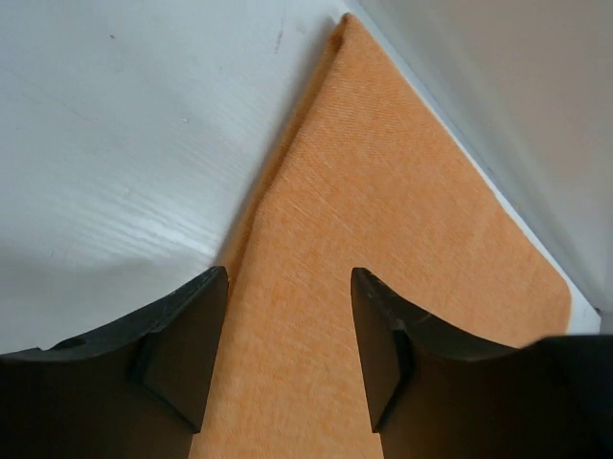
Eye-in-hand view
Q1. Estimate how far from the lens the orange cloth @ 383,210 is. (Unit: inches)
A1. 11 inches.

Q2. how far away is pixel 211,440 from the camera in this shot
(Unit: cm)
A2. 17 centimeters.

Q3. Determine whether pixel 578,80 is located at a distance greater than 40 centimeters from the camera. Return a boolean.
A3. False

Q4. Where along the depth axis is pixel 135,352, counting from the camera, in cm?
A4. 7 centimeters.

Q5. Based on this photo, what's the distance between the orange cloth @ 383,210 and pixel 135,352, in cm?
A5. 22 centimeters.

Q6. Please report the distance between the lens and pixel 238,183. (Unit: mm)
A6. 216 millimeters.

